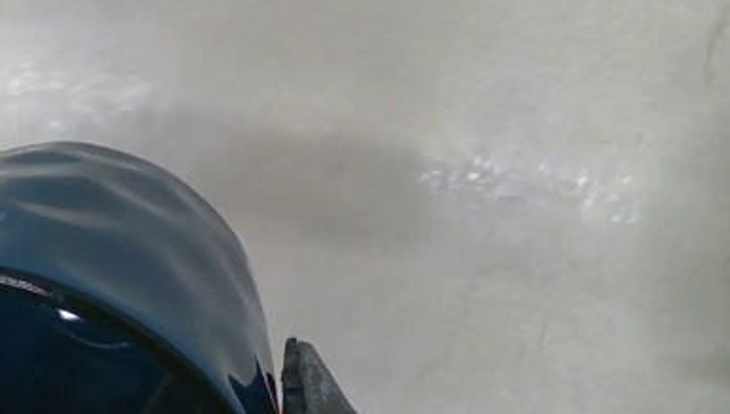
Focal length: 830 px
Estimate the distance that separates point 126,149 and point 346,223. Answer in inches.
around 3.1 in
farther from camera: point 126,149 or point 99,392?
point 126,149
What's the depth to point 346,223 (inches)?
around 11.0 in
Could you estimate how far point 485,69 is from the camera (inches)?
around 10.7 in
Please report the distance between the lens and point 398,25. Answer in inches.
around 10.7 in
